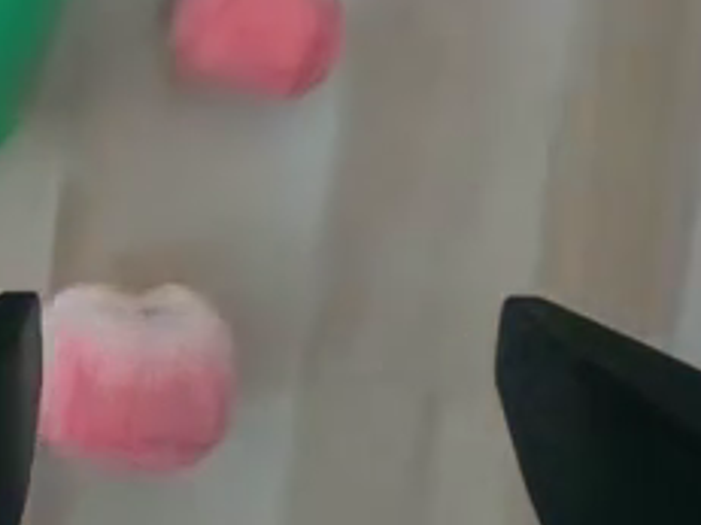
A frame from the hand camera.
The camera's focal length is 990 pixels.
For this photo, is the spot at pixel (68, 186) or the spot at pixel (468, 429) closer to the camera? the spot at pixel (68, 186)
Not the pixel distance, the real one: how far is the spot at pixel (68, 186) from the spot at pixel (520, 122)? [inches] 3.3 in
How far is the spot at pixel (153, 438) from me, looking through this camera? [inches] 5.8 in
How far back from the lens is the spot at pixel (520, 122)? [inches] 7.4 in
